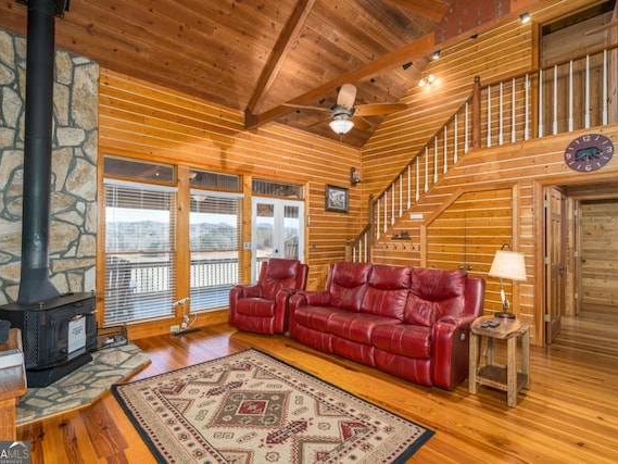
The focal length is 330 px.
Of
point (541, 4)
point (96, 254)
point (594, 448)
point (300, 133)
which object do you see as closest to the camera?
point (594, 448)

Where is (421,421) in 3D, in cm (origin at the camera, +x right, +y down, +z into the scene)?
(86, 144, 252)

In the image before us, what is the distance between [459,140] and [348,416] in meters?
5.08

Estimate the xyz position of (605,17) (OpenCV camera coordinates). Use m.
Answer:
(4.75, -3.43, 5.30)

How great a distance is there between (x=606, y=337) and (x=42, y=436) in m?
6.34

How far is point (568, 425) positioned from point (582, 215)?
248 inches

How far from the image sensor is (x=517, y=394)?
9.47ft

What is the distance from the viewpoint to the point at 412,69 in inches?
254

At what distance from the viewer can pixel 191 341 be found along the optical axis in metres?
4.39

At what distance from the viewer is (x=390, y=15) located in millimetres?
5276

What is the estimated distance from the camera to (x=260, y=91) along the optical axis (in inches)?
211

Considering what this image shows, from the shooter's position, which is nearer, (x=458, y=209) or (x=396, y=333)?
(x=396, y=333)

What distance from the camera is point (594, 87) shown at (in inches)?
206

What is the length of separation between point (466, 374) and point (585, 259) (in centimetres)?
575

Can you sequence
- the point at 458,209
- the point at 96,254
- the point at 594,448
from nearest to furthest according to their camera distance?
1. the point at 594,448
2. the point at 96,254
3. the point at 458,209

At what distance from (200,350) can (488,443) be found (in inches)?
123

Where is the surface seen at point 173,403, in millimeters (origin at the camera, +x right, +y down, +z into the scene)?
(-1119, 1415, 2727)

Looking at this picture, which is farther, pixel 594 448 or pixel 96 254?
pixel 96 254

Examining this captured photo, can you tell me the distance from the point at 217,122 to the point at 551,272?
17.5ft

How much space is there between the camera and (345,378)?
3247 mm

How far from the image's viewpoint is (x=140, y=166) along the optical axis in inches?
182

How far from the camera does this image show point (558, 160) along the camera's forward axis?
4.03 metres

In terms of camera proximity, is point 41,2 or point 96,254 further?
point 96,254
